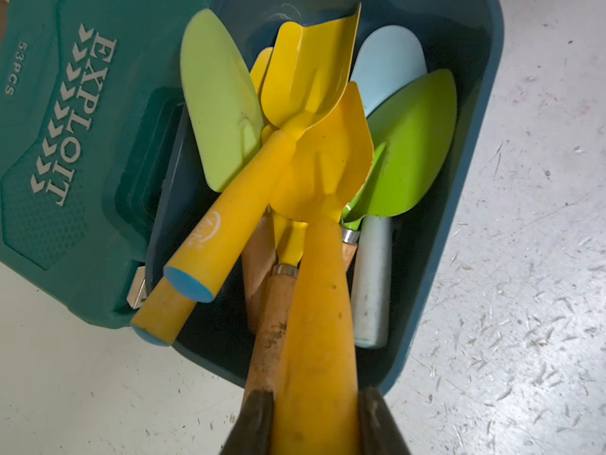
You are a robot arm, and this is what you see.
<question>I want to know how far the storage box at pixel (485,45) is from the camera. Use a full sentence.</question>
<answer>The distance between the lens and the storage box at pixel (485,45) is 159 millimetres.</answer>
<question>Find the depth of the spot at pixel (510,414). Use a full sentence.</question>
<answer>The distance between the camera and the spot at pixel (510,414) comes out to 205 millimetres.</answer>
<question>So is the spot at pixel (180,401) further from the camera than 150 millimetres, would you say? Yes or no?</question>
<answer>yes</answer>
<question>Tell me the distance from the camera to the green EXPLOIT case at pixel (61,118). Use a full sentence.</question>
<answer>In camera coordinates, the green EXPLOIT case at pixel (61,118) has a depth of 235 millimetres.</answer>
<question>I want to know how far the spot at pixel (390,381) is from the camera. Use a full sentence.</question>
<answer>The distance between the camera and the spot at pixel (390,381) comes out to 165 millimetres.</answer>
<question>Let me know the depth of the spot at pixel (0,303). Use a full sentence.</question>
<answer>The z-distance from the camera to the spot at pixel (0,303) is 326 millimetres.</answer>
